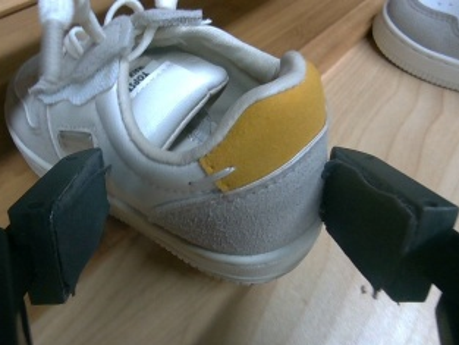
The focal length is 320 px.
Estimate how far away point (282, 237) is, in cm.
9.5
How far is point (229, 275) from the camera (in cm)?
10.0
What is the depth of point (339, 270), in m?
0.14
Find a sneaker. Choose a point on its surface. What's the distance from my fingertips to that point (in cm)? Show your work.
Where the fingertips would meet: at (207, 162), depth ≈ 10.8 cm
Sneaker: at (198, 110), depth ≈ 11.3 cm
Forward = object depth - fingertip depth = 11.3 - 10.8 = 0.5 cm
Right of the fingertips ≈ -0.3 cm
Down from the fingertips ≈ -1.9 cm
Distance = √(forward² + right² + down²) = √(0.5² + (-0.3)² + (-1.9)²) = 2.0 cm
